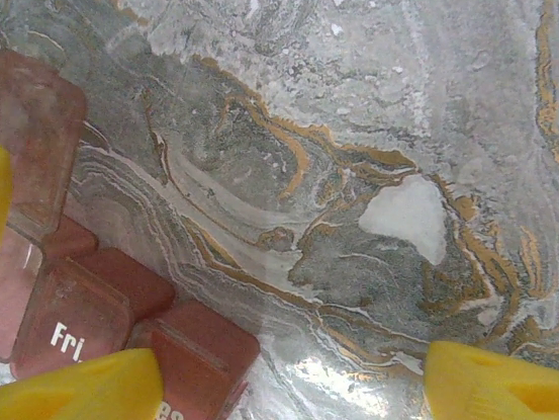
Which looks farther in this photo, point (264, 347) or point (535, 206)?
point (264, 347)

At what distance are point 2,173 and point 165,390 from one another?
6.3cm

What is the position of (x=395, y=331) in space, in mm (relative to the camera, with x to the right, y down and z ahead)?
(29, 30, 98)

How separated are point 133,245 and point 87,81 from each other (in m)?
0.050

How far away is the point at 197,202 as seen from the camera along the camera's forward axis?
0.360ft

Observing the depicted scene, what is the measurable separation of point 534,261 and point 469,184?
22 mm

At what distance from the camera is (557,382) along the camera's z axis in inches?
2.71

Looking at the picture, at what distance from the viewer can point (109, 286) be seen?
0.328 feet

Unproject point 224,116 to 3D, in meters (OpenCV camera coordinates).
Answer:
(-0.014, -0.024, 0.105)

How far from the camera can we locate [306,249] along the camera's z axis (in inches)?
4.02

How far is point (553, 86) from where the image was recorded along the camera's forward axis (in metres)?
0.082

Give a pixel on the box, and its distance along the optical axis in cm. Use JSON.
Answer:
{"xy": [94, 316], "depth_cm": 9.7}

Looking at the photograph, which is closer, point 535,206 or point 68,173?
point 535,206

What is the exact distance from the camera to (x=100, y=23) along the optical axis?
11.2 centimetres

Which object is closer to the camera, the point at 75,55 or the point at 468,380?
the point at 468,380

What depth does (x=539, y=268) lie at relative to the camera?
87 mm

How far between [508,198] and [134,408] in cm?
9.3

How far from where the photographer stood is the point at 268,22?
98 mm
